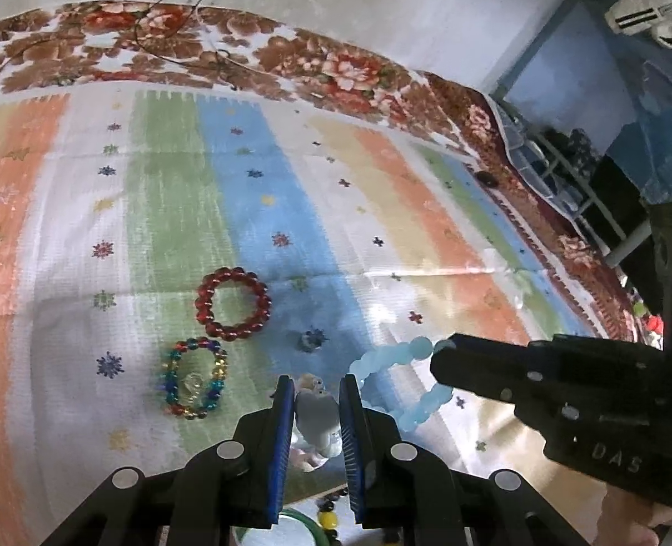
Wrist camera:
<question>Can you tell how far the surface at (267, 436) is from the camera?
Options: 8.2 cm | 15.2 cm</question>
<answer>8.2 cm</answer>
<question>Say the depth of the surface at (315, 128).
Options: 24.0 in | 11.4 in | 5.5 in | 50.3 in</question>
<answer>24.0 in</answer>
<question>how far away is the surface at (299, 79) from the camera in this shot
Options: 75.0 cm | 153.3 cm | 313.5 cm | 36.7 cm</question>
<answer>75.0 cm</answer>
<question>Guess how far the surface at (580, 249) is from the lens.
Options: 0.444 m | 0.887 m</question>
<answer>0.887 m</answer>
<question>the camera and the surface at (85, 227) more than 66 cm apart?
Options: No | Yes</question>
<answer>No</answer>
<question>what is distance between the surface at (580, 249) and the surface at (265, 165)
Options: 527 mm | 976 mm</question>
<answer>976 mm</answer>
